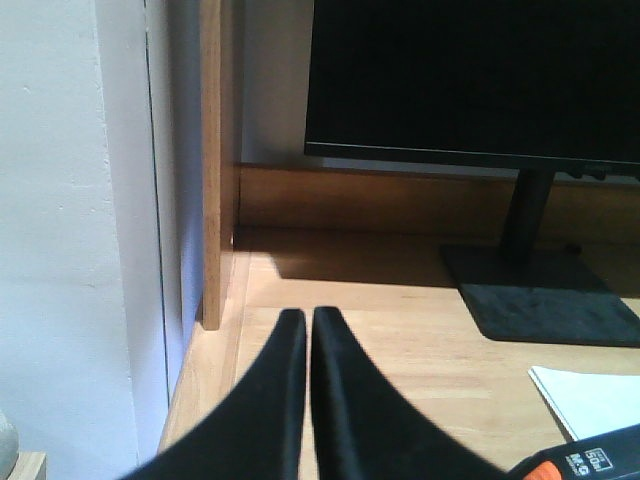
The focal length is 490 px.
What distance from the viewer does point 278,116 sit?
2.050ft

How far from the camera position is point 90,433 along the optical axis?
0.484 metres

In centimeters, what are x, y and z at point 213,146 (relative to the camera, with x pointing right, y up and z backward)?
(-7.1, 5.6, -37.7)

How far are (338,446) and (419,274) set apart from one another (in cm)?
51.9

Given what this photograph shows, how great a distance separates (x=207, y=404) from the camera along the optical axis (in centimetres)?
36.7

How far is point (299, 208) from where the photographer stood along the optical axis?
0.639 m

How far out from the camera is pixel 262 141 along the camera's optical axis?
63.8cm

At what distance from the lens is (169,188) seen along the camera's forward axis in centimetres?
51.2

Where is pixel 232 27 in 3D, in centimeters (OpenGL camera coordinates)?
(-6.3, 16.5, -42.3)

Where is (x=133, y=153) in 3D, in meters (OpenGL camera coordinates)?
(-0.144, 0.056, -0.414)

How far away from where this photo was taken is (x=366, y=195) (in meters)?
0.634

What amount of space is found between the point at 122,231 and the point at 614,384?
16.90 inches

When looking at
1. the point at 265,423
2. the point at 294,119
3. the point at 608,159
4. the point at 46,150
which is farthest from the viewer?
the point at 294,119

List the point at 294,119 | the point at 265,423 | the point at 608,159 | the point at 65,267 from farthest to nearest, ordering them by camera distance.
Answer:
the point at 294,119 > the point at 608,159 > the point at 65,267 > the point at 265,423

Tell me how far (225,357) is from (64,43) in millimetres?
264

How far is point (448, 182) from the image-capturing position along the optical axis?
63.1 cm

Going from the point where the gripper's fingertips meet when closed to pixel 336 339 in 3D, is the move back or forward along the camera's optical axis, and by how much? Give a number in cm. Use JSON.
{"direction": "back", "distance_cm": 2.2}

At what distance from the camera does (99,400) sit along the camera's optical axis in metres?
0.467

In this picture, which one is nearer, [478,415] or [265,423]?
[265,423]

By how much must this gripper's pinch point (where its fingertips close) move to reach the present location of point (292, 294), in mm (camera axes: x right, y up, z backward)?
(-14, -47, -390)

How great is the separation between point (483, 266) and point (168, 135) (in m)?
0.381

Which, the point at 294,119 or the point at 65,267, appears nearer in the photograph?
the point at 65,267

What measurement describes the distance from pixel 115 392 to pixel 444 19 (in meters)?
0.437

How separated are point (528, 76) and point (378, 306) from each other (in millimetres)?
253

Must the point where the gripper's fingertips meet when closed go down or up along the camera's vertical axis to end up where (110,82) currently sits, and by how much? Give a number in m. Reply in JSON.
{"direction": "up", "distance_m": 0.130}

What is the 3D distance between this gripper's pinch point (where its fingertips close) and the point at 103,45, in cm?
30.4
